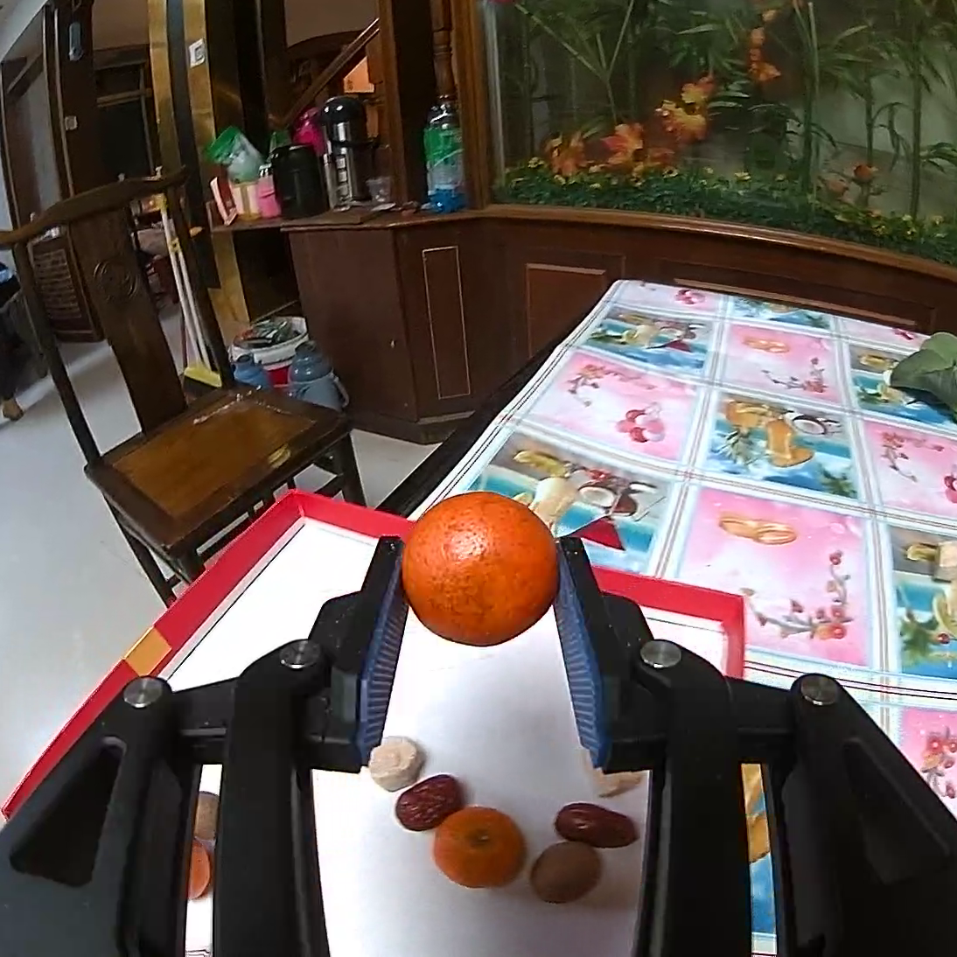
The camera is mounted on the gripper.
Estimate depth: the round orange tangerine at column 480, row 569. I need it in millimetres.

Approximately 100 mm.

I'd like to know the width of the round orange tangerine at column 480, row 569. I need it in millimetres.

I'd put it at 32 mm.

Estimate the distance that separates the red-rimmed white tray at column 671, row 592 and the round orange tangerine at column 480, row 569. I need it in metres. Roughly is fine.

Straight line: 0.18 m.

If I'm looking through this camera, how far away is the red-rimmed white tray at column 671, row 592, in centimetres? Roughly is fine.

Somewhere near 24 cm.

